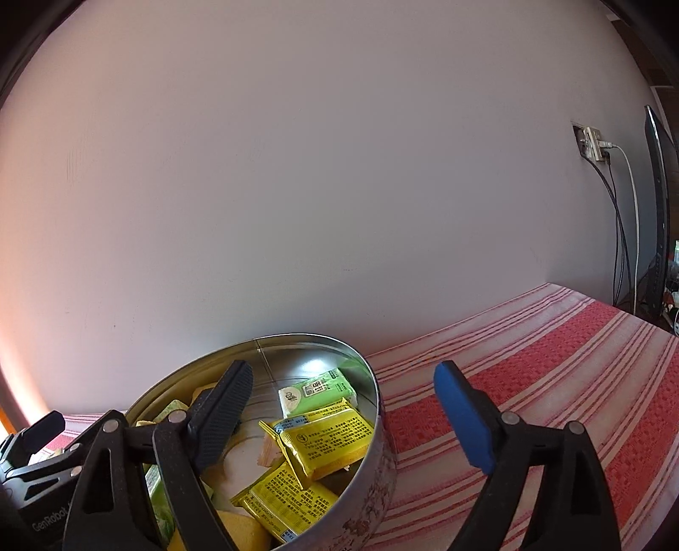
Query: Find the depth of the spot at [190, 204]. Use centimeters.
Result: 24.4 cm
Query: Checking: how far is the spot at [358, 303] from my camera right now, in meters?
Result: 0.309 m
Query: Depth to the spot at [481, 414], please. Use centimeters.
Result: 7.0 cm
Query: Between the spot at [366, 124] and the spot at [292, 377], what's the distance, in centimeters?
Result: 30.8 cm
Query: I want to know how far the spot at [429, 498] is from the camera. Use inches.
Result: 5.1 in
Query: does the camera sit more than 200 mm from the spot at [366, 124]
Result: Yes
